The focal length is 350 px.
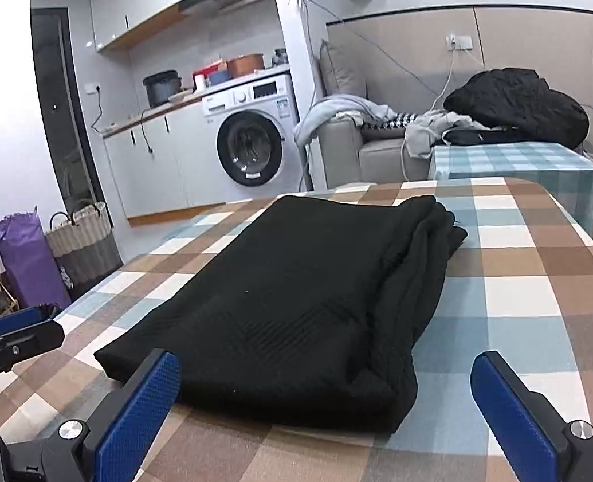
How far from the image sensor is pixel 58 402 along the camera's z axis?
24.6 cm

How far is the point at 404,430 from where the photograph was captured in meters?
0.170

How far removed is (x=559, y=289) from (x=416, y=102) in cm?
253.9

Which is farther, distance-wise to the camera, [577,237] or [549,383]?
[577,237]

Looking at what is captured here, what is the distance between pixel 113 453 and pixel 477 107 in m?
1.981

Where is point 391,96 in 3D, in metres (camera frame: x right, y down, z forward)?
(0.715, -1.131, 2.498)

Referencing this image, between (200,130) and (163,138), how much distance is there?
42.1 centimetres

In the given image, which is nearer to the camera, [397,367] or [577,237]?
[397,367]

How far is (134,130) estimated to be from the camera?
2829 mm

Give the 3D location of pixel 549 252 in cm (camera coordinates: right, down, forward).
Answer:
(27.6, 0.9, 31.3)

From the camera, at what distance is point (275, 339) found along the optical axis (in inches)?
9.03

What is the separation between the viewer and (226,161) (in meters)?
2.456

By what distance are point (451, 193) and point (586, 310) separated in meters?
0.368

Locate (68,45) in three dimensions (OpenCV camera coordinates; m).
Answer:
(-2.441, -2.078, 2.697)

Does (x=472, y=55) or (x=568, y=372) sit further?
(x=472, y=55)

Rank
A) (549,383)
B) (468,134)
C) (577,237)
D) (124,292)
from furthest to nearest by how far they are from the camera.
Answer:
(468,134)
(124,292)
(577,237)
(549,383)

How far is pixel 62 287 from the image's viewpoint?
158.8cm

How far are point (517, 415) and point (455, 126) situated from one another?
5.886ft

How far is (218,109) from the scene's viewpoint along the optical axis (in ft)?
7.900

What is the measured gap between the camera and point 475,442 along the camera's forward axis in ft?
0.489

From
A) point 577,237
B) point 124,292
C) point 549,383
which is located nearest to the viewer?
point 549,383

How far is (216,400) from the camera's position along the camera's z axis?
0.659ft

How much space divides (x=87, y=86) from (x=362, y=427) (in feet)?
12.853
